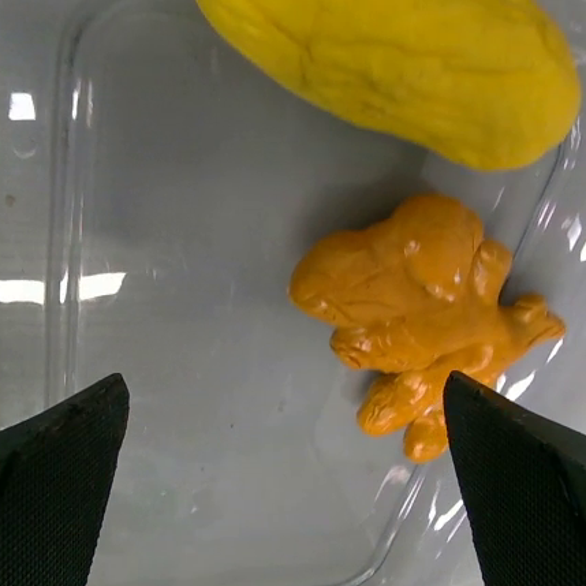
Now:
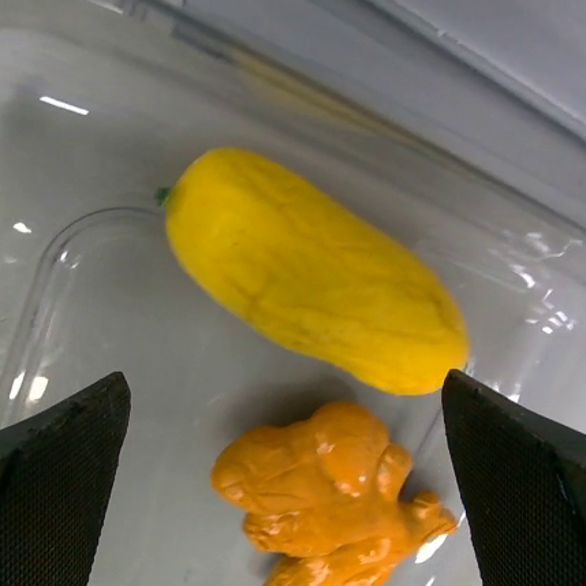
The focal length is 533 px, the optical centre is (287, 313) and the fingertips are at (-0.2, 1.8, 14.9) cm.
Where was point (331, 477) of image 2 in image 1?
[422, 281]
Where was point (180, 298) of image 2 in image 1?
[223, 86]
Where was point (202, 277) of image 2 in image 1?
[239, 34]
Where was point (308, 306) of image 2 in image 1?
[375, 40]
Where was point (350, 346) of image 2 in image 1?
[431, 99]
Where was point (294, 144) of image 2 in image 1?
out of view
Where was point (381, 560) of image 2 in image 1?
[484, 369]
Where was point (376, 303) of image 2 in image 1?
[461, 29]
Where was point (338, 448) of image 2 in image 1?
[426, 246]
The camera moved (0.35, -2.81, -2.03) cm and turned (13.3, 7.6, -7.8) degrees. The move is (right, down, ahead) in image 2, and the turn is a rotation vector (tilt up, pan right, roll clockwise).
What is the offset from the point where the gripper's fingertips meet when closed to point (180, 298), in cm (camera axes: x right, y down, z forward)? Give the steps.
Same point in image 1: (223, 86)
Lens distortion: small
Corrected for the turn = (223, 86) rotated by (-13.3, -7.6, 7.8) degrees = (179, 207)
Disparity in y = 207 - 298 = -91 px
Pixels from centre = 207 - 313 = -106 px
Depth = (focal length * move down - pixels from centre * move ahead) / disparity = (533 * (-2.81) - (-106) * (-2.03)) / (-91) = (-1497.73 - 215.18) / (-91) = -1712.91 / (-91) = 18.8 cm
Right of the camera = (x - centre x) * depth / focal length = (180 - 287) * 18.8 / 533 = -3.8 cm
Down from the camera = (y - centre y) * depth / focal length = (298 - 313) * 18.8 / 533 = -0.5 cm
From the fingertips = (right, down, depth) - fingertips = (-3.8, -0.5, 18.8) - (-0.2, 1.8, 14.9) = (-3.6, -2.3, 3.9) cm
Between the fingers? no
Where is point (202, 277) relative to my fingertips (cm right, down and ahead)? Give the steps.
Same point in image 1: (239, 34)
Lens distortion: small
Corrected for the turn = (239, 34) rotated by (-13.3, -7.6, 7.8) degrees = (202, 166)
Disparity in y = 166 - 277 = -111 px
Pixels from centre = 166 - 313 = -147 px
Depth = (focal length * move down - pixels from centre * move ahead) / disparity = (533 * (-2.81) - (-147) * (-2.03)) / (-111) = (-1497.73 - 298.41) / (-111) = -1796.14 / (-111) = 16.2 cm
Right of the camera = (x - centre x) * depth / focal length = (202 - 287) * 16.2 / 533 = -2.6 cm
Down from the camera = (y - centre y) * depth / focal length = (277 - 313) * 16.2 / 533 = -1.1 cm
From the fingertips = (right, down, depth) - fingertips = (-2.6, -1.1, 16.2) - (-0.2, 1.8, 14.9) = (-2.4, -2.9, 1.3) cm
Between the fingers? no
